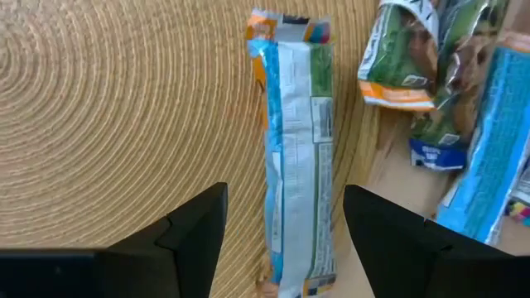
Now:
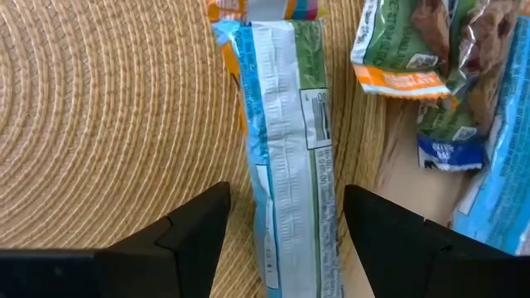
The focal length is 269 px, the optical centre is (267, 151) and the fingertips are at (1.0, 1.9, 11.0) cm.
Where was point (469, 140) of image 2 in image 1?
[454, 145]
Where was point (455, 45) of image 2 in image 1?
[442, 69]
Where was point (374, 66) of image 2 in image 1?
[376, 82]
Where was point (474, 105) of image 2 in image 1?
[457, 116]
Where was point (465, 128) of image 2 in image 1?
[449, 135]
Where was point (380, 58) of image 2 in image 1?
[381, 76]
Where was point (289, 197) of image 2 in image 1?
[295, 179]
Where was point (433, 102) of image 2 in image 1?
[420, 113]
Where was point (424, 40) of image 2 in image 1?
[416, 65]
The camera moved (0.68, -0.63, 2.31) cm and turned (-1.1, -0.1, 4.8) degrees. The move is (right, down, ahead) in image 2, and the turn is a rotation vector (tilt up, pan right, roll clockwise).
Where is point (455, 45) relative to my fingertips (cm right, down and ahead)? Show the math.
Match in image 1: (442, 69)
Lens distortion: small
Without the rotation = (442, 69) rotated by (1.1, 0.1, -4.8) degrees = (436, 49)
Disparity in x = 436 - 455 = -19 px
Pixels from centre = 436 - 267 = 169 px
Depth = (focal length · move right - pixels from centre · move ahead) / disparity = (269 · 0.68 - 169 · 2.31) / (-19) = (182.92 - 390.39) / (-19) = -207.47 / (-19) = 10.9 cm
Right of the camera = (x - centre x) · depth / focal length = (455 - 267) · 10.9 / 269 = 7.6 cm
Down from the camera = (y - centre y) · depth / focal length = (45 - 151) · 10.9 / 269 = -4.3 cm
From the fingertips = (right, down, depth) - fingertips = (7.6, -4.3, 10.9) - (1.0, 1.9, 11.0) = (6.6, -6.2, -0.1) cm
Between the fingers? no
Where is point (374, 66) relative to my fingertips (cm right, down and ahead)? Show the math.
Match in image 1: (376, 82)
Lens distortion: small
Without the rotation = (376, 82) rotated by (1.1, 0.1, -4.8) degrees = (371, 67)
Disparity in x = 371 - 374 = -3 px, too small to triangulate
Depth by eye ≈ 10.1 cm
Right of the camera = (x - centre x) · depth / focal length = (374 - 267) · 10.1 / 269 = 4.0 cm
Down from the camera = (y - centre y) · depth / focal length = (66 - 151) · 10.1 / 269 = -3.2 cm
From the fingertips = (right, down, depth) - fingertips = (4.0, -3.2, 10.1) - (1.0, 1.9, 11.0) = (3.0, -5.1, -0.9) cm
Between the fingers? no
